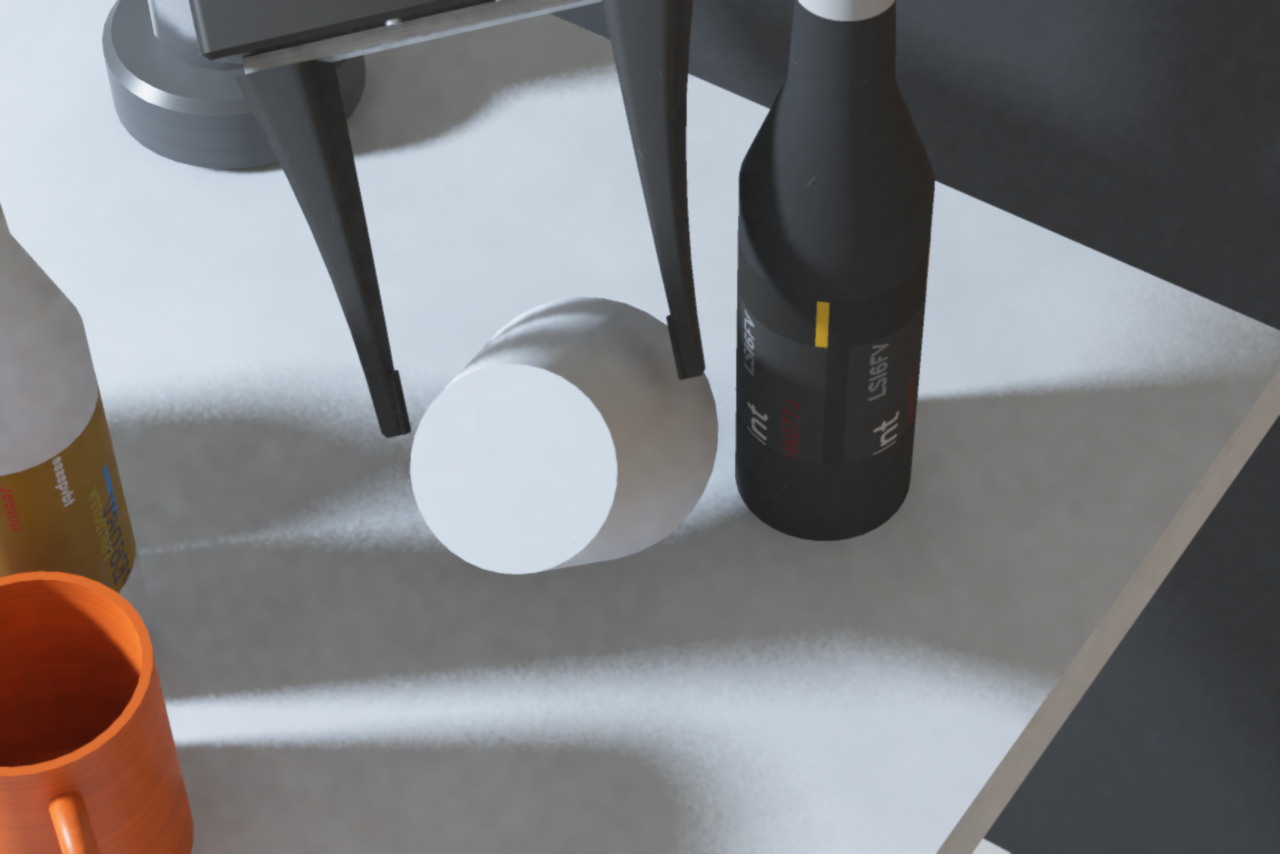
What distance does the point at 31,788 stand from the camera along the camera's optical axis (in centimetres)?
80.2

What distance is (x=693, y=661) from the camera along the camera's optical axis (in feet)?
3.050

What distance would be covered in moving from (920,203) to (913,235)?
0.010 meters

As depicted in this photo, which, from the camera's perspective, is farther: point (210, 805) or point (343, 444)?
point (343, 444)

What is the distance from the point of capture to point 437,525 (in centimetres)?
82.2

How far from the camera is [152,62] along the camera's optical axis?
107.5 centimetres

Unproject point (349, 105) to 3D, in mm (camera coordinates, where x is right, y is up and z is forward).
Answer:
(-111, 123, 1095)

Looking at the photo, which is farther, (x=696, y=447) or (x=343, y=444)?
(x=343, y=444)

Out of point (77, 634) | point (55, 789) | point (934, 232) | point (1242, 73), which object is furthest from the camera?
point (1242, 73)

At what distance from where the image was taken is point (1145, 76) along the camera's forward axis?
127.6 cm

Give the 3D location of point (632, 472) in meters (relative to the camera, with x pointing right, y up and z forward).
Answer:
(-0.002, -0.013, 0.827)

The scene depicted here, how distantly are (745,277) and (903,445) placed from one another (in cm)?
9.1

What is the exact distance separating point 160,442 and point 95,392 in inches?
5.71

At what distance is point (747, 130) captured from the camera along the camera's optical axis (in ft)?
3.596

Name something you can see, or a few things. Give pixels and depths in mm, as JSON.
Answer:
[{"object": "cup", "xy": [565, 441], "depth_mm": 813}]

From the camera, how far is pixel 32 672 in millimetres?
874

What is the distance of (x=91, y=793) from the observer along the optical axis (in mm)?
814

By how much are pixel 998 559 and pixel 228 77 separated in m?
0.342
